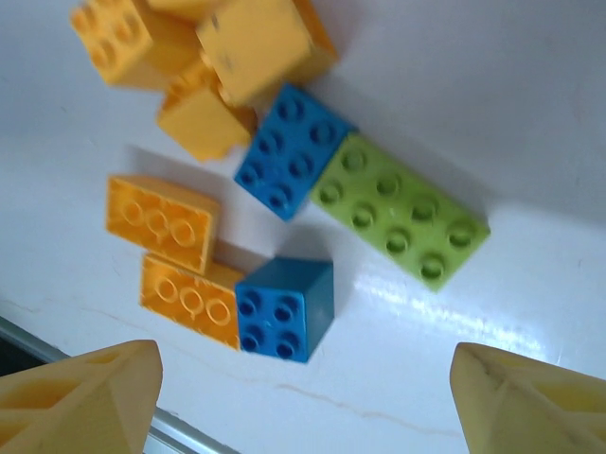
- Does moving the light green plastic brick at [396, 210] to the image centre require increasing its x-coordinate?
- no
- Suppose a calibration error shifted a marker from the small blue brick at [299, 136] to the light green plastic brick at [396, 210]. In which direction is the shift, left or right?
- right
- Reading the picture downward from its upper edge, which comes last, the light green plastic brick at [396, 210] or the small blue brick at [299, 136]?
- the light green plastic brick
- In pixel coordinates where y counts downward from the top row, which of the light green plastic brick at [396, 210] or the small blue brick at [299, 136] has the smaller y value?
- the small blue brick
